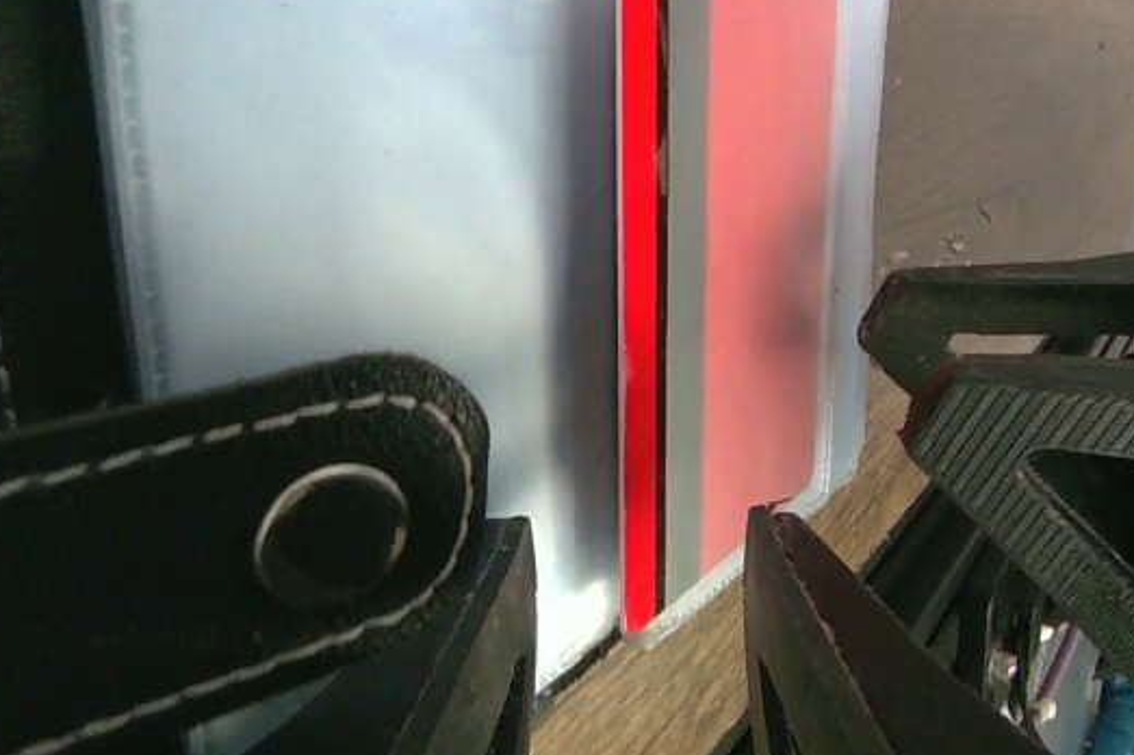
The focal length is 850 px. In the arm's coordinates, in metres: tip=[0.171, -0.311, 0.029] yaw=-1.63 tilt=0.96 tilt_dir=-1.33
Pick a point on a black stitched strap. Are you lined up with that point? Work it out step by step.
Black stitched strap: at (102, 606)
Spot straight below the gripper: (538, 527)
Gap right in the picture ≈ -0.053 m
Gap up in the picture ≈ 0.023 m, after correcting for the viewing angle (in raw pixels, the point is below the landing spot)
Picture right, in the arm's axes = (cos(yaw), sin(yaw)) = (cos(-1.63), sin(-1.63)) = (-0.059, -0.998)
Picture up, in the arm's axes = (-sin(yaw), cos(yaw)) = (0.998, -0.059)
Move = gap right · picture right + gap up · picture up = -0.053 · (-0.059, -0.998) + 0.023 · (0.998, -0.059) = (0.026, 0.052) m
Goal = tip + move = (0.171, -0.311) + (0.026, 0.052) = (0.197, -0.259) m
Length of the move = √(0.026² + 0.052²) = 0.058 m
Lined up (within 0.02 m)? 0.058 ≥ 0.02, so no
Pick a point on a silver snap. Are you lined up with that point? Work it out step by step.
Silver snap: at (330, 536)
Spot straight below the gripper: (538, 527)
Gap right in the picture ≈ -0.041 m
Gap up in the picture ≈ 0.024 m
Picture right, in the arm's axes = (cos(yaw), sin(yaw)) = (cos(-1.63), sin(-1.63)) = (-0.059, -0.998)
Picture up, in the arm's axes = (-sin(yaw), cos(yaw)) = (0.998, -0.059)
Move = gap right · picture right + gap up · picture up = -0.041 · (-0.059, -0.998) + 0.024 · (0.998, -0.059) = (0.026, 0.040) m
Goal = tip + move = (0.171, -0.311) + (0.026, 0.040) = (0.197, -0.271) m
Length of the move = √(0.026² + 0.040²) = 0.048 m
Lined up (within 0.02 m)? 0.048 ≥ 0.02, so no
